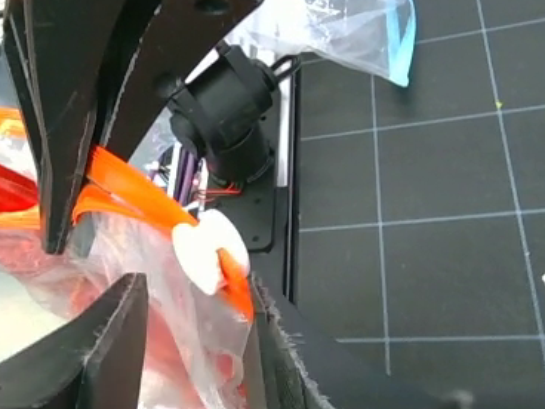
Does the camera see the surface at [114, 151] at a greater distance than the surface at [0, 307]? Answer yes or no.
No.

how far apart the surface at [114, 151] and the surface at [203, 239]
Looks like 1.7 inches.

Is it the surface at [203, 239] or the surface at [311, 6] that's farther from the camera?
The surface at [311, 6] lies farther out.

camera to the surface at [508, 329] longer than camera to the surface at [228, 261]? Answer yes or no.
Yes.

